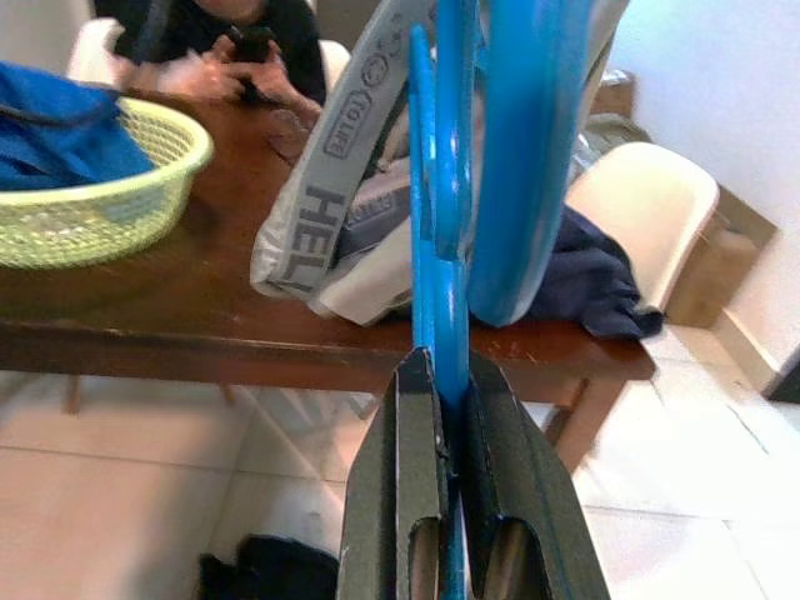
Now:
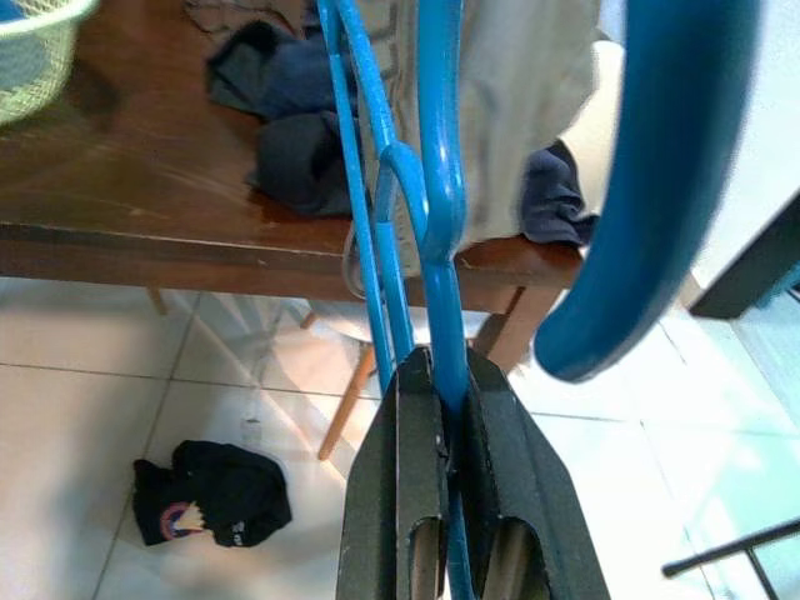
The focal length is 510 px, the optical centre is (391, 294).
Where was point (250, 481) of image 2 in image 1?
[312, 579]
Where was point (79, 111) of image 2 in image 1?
[185, 232]
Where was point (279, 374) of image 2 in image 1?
[339, 466]
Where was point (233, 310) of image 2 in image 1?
[296, 404]
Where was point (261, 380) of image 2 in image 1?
[322, 472]
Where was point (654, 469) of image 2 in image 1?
[747, 577]
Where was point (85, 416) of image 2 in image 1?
[156, 508]
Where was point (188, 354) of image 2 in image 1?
[253, 445]
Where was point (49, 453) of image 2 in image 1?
[121, 545]
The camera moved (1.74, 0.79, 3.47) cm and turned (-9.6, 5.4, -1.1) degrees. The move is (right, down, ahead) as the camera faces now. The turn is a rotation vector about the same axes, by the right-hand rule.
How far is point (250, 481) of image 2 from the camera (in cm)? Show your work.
Same point in image 1: (312, 579)
Lens distortion: small
Without the rotation = (312, 579) rotated by (9.6, -5.4, 1.1) degrees = (265, 478)
Parallax in x = 265 - 250 = 15 px
Pixels from centre = 265 - 391 = -126 px
Depth = (focal length × move right - pixels from centre × move ahead) / parallax = (510 × 1.74 - (-126) × 3.47) / 15 = (887.4 - (-437.22)) / 15 = 1324.62 / 15 = 88.3 cm
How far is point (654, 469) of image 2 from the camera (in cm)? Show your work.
Same point in image 1: (747, 577)
Lens distortion: small
Without the rotation = (747, 577) rotated by (9.6, -5.4, 1.1) degrees = (654, 467)
Parallax in y = 467 - 469 = -2 px, too small to triangulate
Estimated depth ≈ 110.7 cm
